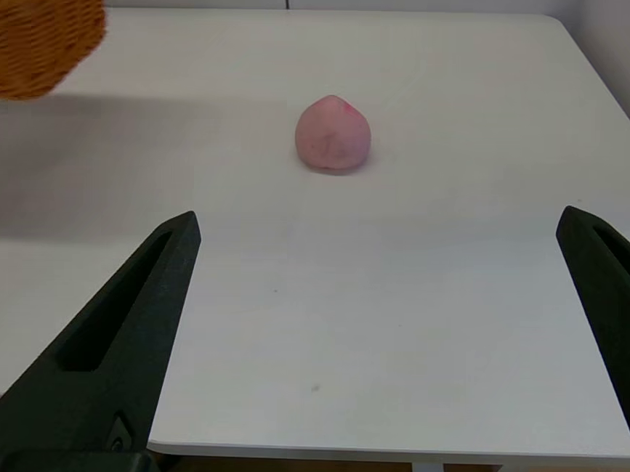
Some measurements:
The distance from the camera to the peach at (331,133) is 37.2 cm.
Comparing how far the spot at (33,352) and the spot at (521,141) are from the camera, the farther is the spot at (521,141).
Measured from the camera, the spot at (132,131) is 44.3 cm away.
